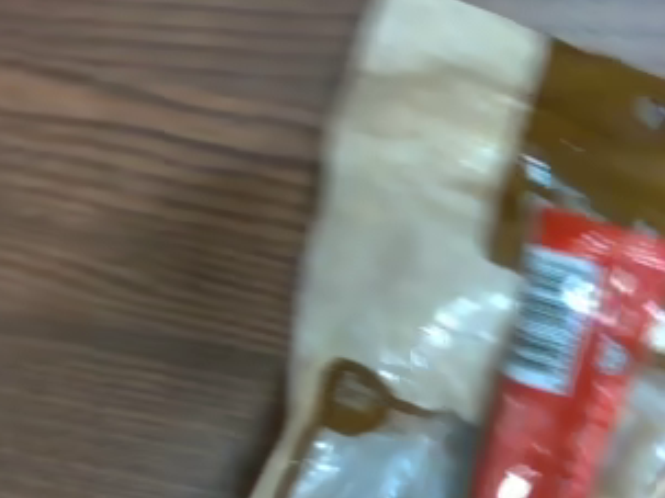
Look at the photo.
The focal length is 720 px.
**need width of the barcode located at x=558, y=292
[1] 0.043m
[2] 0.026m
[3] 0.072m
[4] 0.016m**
[4]

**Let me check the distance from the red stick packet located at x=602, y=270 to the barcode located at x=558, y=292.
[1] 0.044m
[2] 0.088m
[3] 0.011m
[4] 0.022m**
[3]

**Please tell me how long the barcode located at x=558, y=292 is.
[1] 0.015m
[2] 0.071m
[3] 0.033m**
[3]

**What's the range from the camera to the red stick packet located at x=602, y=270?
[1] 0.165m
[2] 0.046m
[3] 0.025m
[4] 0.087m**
[1]

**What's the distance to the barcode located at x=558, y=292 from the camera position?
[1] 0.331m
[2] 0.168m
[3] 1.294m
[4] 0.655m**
[2]

